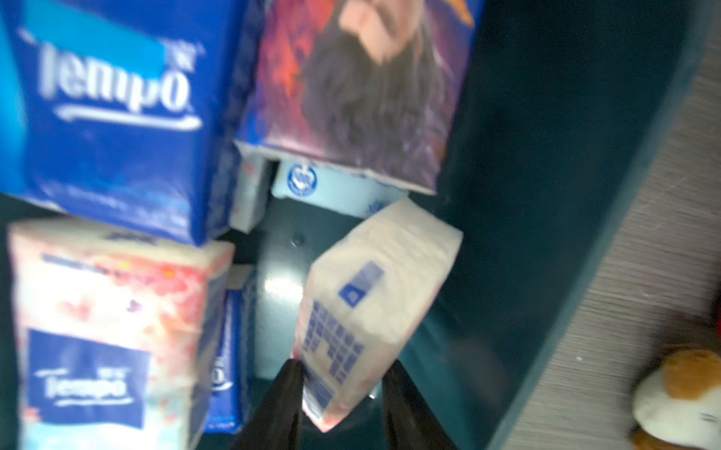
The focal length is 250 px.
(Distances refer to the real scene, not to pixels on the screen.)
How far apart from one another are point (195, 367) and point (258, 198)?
0.180 ft

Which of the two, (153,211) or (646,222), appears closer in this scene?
(153,211)

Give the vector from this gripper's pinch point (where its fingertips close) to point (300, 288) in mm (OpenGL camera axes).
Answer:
(-26, 20, -39)

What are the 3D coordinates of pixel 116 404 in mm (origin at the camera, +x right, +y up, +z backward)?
(-69, -49, -75)

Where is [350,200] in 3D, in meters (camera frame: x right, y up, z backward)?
(0.001, 0.009, -0.091)

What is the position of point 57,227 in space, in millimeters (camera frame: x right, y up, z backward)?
(-80, 0, -69)

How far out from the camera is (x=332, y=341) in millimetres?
71

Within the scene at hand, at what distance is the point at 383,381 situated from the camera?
8.4 cm

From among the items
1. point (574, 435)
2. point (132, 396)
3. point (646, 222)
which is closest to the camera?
point (132, 396)

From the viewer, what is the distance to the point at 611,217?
69 mm

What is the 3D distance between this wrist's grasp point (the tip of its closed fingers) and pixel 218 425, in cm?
7.1

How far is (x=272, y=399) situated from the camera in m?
0.07

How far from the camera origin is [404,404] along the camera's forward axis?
71mm

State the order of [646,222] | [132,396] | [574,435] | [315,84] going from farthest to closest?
1. [574,435]
2. [646,222]
3. [132,396]
4. [315,84]

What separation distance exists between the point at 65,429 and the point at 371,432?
0.14m

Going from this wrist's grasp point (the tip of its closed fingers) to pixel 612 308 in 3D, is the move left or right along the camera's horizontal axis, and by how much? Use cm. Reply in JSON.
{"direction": "right", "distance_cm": 16.1}

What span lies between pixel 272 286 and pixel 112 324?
68 millimetres

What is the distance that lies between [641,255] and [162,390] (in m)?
0.24

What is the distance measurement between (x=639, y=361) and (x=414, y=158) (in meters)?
0.23

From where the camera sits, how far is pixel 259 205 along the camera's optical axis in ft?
0.32

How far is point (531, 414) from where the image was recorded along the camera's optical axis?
0.17 meters

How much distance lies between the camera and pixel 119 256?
0.07m

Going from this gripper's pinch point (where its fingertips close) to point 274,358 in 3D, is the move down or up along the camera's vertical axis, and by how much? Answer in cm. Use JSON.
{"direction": "down", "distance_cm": 2.0}

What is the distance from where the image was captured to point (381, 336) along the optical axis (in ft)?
0.21

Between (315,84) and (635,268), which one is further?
(635,268)

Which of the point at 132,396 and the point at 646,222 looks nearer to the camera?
the point at 132,396
